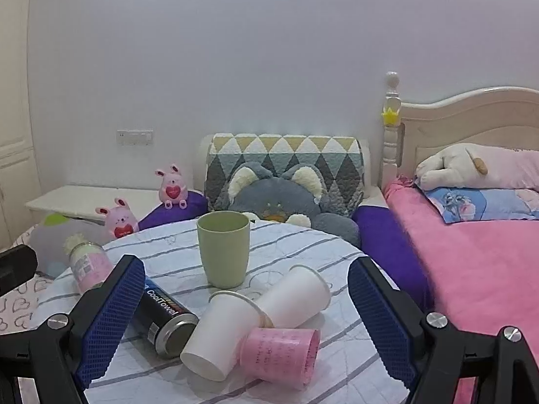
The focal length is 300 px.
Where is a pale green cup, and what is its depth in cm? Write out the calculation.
Location: (229, 263)
Edge pixels: (199, 249), (248, 249)
Apparent span = 248 - 199 = 49 px
Real span ≈ 7.1 cm
Distance from the camera = focal length * real span / apparent span = 300 * 7.1 / 49 = 43.5 cm
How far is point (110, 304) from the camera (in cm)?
8.3
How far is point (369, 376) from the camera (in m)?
0.25
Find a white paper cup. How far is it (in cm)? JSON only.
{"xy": [300, 294], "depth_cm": 33.3}
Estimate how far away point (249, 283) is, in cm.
44.4
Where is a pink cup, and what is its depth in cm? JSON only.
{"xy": [281, 356], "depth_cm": 24.7}
